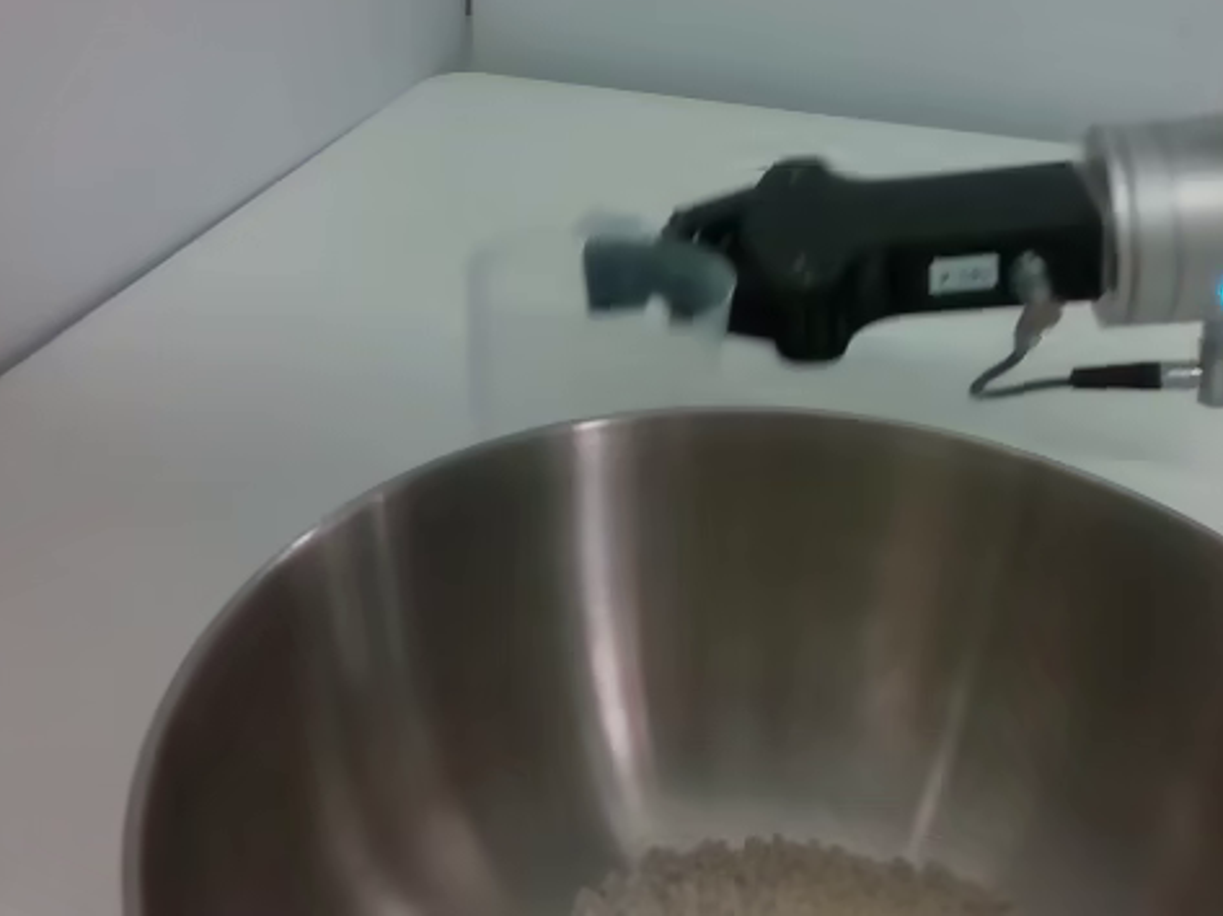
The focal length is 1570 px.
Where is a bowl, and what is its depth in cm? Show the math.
Pixel: (585, 645)
Edge pixels: (780, 415), (780, 834)
Span in pixels = 834 − 415 = 419 px
Real span ≈ 9.5 cm
Distance = focal length × real span / span in pixels = 1570 × 9.5 / 419 = 35.6 cm
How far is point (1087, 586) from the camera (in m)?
0.33
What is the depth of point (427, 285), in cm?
61.8
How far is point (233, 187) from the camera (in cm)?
67.5
